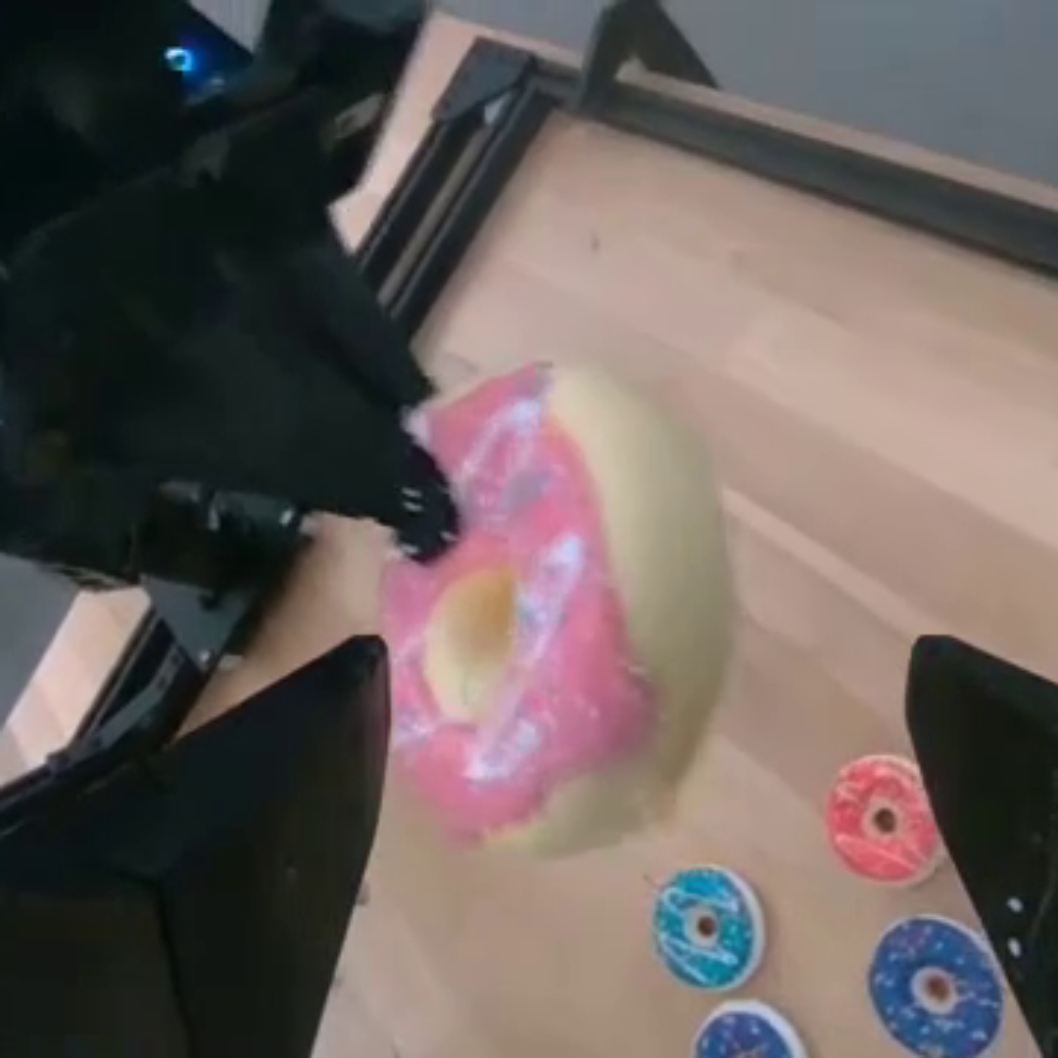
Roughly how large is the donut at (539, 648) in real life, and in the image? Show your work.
True size ≈ 7.3 cm
Opposite edges: (558, 365), (558, 853)
Size in pixels = 853 - 365 = 488 px
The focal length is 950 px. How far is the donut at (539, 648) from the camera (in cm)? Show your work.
Distance = focal length * true size / size in pixels = 950 * 7.3 / 488 = 14.2 cm
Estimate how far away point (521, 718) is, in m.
0.14
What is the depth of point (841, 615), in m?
0.41
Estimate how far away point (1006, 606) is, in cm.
37.7
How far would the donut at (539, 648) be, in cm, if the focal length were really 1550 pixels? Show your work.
Distance = focal length * true size / size in pixels = 1550 * 7.3 / 488 = 23.2 cm
